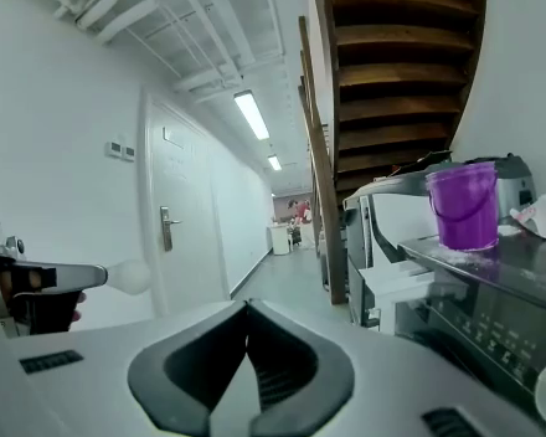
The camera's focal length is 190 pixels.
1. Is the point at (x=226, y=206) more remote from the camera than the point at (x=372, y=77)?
yes
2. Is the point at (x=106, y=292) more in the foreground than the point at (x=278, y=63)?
yes
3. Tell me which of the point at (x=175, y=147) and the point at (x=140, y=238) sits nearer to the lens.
the point at (x=140, y=238)
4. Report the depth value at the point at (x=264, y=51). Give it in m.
1.50m
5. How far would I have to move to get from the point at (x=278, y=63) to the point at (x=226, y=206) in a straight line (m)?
1.91m
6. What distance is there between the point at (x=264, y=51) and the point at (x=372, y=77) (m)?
1.14m
